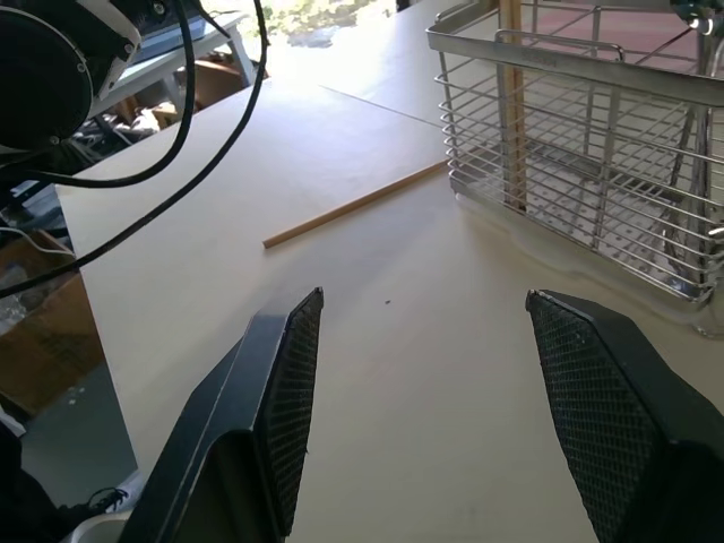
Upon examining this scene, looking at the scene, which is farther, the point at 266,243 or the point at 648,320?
the point at 266,243

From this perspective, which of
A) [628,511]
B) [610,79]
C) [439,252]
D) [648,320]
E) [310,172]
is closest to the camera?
[628,511]

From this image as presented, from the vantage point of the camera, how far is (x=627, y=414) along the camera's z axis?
0.206 ft

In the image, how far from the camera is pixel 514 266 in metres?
0.31

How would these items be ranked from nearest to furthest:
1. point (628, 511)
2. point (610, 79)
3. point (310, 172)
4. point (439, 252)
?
point (628, 511), point (610, 79), point (439, 252), point (310, 172)

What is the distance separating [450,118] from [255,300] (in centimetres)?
21.4

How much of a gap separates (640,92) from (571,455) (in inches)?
6.92

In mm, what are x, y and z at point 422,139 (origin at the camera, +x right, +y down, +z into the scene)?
(71, -141, 478)

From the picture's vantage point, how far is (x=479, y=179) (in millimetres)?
360

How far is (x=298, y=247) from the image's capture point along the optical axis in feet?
1.32

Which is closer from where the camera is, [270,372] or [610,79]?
[270,372]

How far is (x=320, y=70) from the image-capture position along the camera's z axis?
723 mm

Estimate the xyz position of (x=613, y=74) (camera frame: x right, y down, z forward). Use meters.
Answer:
(0.112, -0.086, 0.193)

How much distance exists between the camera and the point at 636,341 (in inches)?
2.80

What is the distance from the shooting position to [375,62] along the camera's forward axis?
0.68 m

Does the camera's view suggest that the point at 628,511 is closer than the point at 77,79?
Yes

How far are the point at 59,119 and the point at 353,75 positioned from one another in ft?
1.73

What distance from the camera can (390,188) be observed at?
42.2 cm

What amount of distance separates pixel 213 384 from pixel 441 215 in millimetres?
332

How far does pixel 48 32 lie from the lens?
0.20 meters

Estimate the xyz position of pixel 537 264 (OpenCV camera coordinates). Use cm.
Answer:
(12.6, -0.5, 30.9)

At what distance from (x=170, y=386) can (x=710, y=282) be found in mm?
354

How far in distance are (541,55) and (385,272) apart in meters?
0.18
